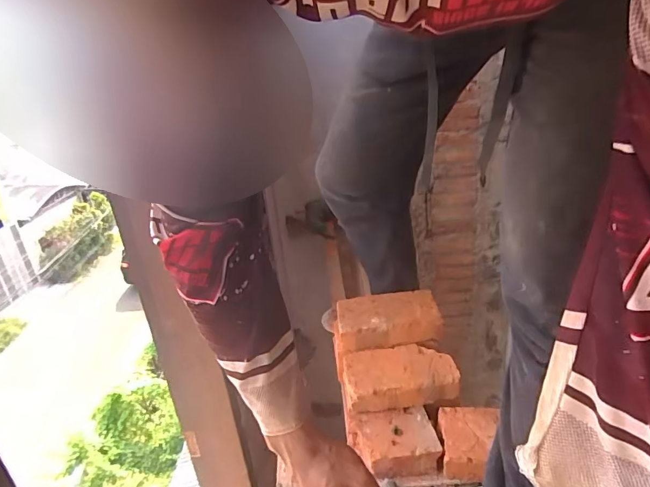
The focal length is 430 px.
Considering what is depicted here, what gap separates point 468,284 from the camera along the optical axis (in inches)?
87.08

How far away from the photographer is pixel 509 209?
426 millimetres

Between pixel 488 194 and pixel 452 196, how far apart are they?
198 millimetres

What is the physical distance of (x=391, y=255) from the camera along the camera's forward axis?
84.6cm

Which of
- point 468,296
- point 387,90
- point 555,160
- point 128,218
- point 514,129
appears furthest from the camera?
point 468,296

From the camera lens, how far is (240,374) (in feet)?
1.36

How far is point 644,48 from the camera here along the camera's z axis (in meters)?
0.20

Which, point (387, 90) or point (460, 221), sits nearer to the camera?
point (387, 90)

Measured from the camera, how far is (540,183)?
0.40 m

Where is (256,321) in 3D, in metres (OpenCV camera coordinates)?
(-0.064, 0.074, 0.407)

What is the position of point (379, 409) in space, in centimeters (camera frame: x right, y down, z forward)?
(9.9, 30.2, 78.2)

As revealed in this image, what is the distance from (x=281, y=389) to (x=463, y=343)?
192.9 centimetres

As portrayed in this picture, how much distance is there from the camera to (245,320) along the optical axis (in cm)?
40.3

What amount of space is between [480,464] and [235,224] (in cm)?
55.6

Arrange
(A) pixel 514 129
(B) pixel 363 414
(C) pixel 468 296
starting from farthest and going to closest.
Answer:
(C) pixel 468 296, (B) pixel 363 414, (A) pixel 514 129

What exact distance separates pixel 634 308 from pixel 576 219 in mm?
148

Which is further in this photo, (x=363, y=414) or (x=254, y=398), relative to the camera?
(x=363, y=414)

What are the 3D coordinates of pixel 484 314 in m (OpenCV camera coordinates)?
(0.822, 0.367, 2.224)

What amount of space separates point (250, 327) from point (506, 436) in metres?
0.35

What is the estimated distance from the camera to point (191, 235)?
1.260ft

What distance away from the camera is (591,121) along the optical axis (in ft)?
1.22

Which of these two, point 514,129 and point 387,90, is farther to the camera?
point 387,90

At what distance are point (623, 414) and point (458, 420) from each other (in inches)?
19.52
